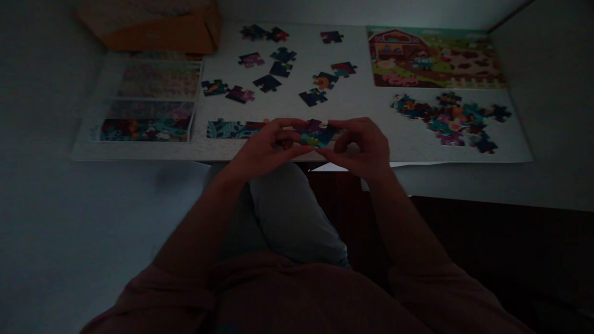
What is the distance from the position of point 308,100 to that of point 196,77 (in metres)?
0.241

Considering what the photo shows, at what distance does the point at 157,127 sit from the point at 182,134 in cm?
5.1

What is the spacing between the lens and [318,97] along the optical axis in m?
0.309

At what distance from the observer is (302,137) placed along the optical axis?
9.02 inches

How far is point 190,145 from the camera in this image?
27.1 centimetres

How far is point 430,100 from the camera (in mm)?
327

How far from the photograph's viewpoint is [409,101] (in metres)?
0.319

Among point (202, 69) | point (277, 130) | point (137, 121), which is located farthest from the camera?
point (202, 69)

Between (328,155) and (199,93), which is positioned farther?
(199,93)

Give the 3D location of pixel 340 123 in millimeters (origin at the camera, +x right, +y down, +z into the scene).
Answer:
(59, -80, 205)

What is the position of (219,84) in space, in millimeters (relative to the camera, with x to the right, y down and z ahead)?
(-160, -226, 293)

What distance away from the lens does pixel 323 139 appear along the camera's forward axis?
0.224 meters

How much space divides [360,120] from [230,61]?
331 millimetres

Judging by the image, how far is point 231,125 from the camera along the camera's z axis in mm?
282

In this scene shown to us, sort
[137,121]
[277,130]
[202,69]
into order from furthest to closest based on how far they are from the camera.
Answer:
[202,69] > [137,121] > [277,130]

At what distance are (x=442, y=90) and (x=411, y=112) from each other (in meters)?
0.110

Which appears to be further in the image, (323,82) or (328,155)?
(323,82)

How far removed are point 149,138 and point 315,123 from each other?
0.999ft

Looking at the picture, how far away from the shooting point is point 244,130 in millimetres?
281

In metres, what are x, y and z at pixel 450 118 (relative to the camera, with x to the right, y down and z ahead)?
(0.309, -0.131, 0.311)

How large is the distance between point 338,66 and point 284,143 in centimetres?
27.6

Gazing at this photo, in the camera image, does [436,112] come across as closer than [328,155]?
No

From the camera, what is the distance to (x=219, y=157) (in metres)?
0.277
